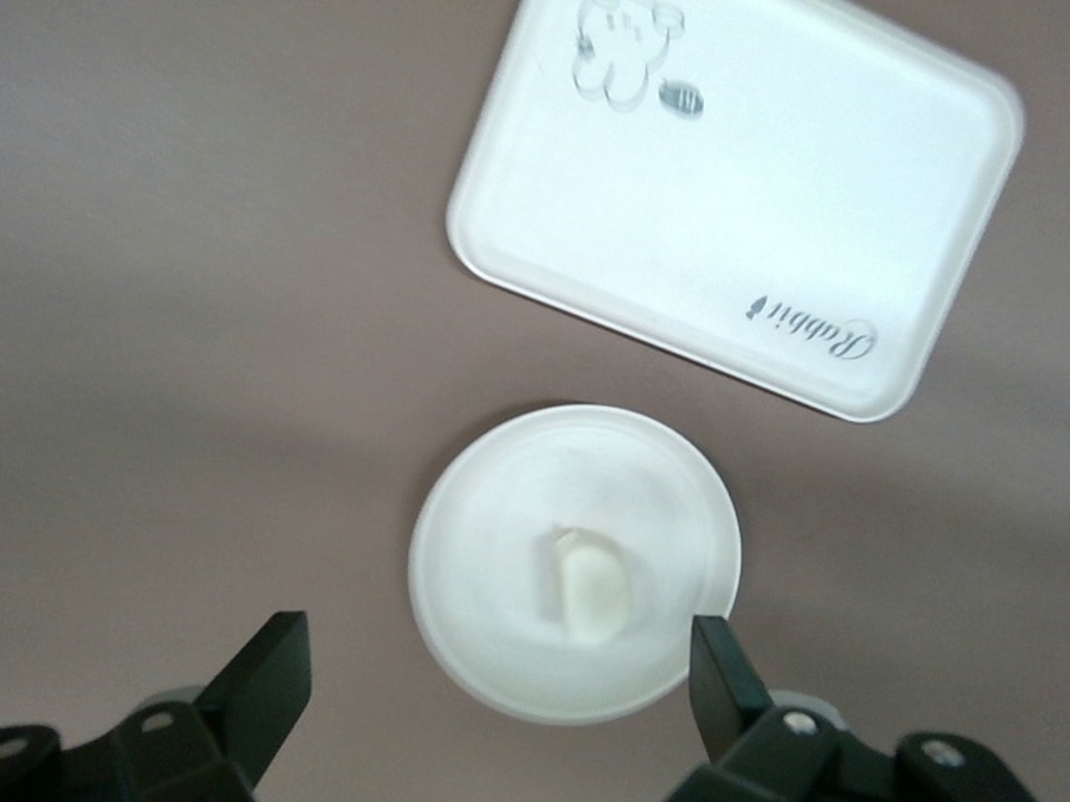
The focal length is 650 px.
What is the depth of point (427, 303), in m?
0.374
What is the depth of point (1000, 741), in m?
0.450
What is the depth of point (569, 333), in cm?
38.5
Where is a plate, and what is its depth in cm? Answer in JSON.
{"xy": [574, 538], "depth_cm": 39.4}
